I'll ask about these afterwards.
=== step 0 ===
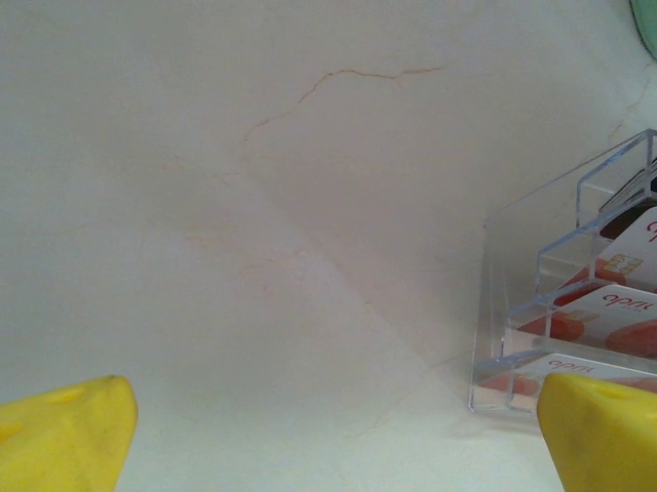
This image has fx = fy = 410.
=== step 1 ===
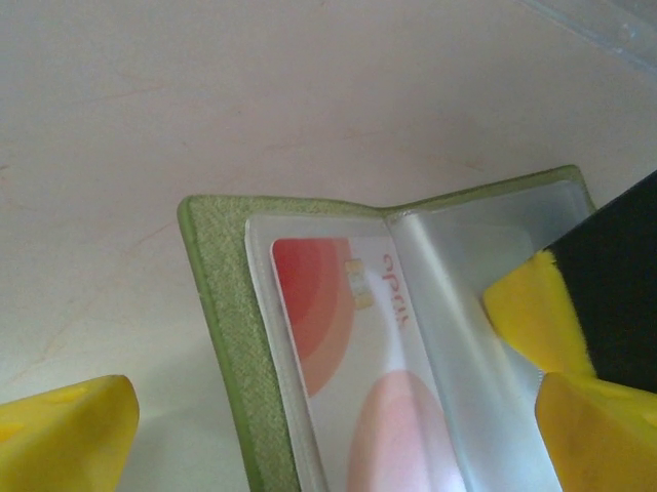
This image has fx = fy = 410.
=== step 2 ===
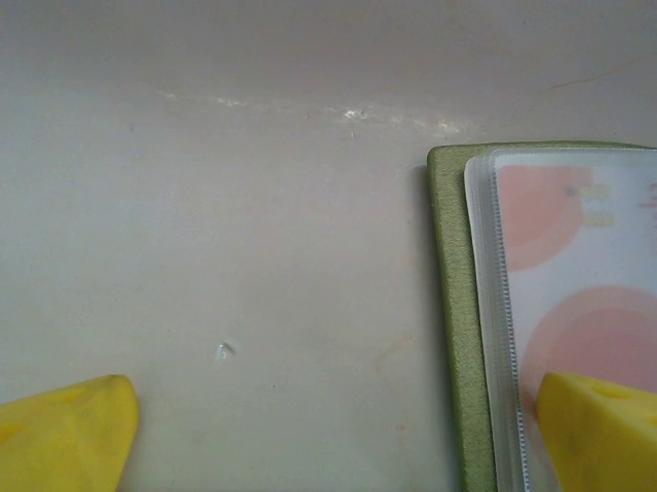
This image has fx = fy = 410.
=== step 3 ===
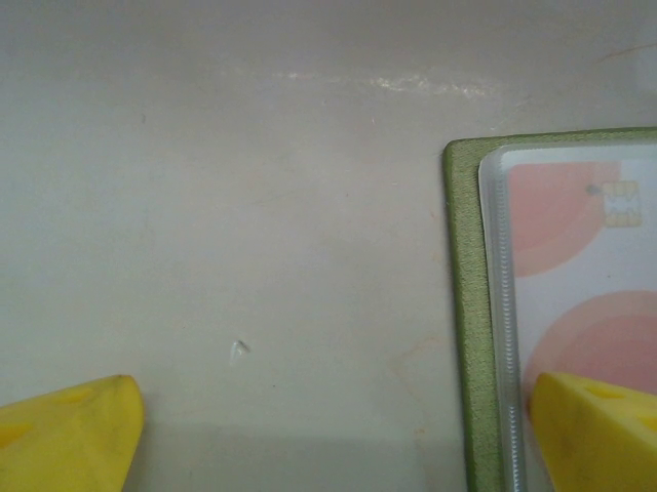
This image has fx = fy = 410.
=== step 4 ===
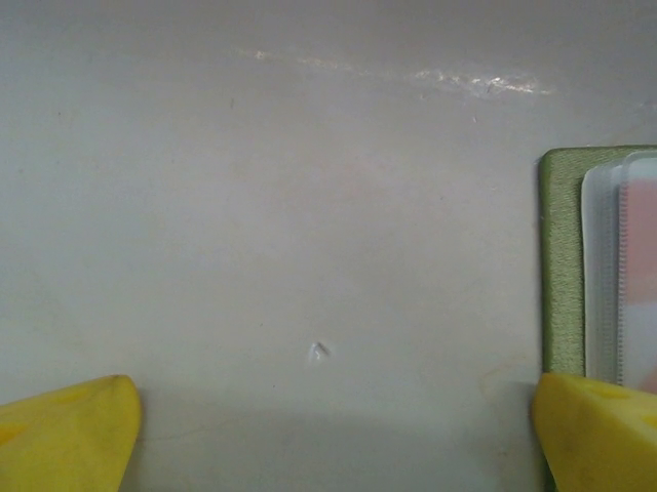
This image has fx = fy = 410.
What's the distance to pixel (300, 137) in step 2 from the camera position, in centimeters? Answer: 11.7 cm
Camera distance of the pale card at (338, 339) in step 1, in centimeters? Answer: 7.8 cm
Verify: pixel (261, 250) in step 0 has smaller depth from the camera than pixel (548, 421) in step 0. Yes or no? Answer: no
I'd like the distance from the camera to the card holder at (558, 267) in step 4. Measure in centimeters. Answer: 9.7 cm
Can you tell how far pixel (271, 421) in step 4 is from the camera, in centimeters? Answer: 9.8 cm
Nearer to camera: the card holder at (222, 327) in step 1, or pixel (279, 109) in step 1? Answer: the card holder at (222, 327) in step 1
